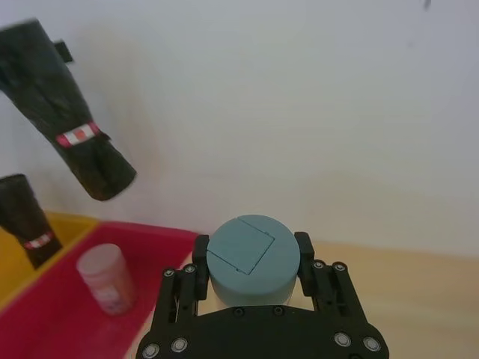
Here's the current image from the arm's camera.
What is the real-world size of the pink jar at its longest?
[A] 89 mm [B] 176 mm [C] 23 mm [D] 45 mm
A
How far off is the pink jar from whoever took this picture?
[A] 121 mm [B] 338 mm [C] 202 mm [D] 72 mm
B
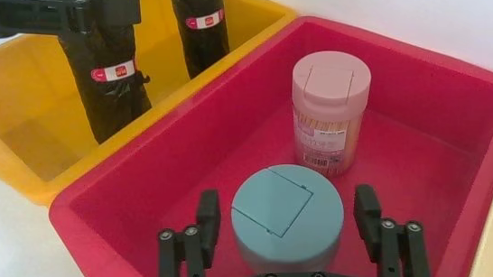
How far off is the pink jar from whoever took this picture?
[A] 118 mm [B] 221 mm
B
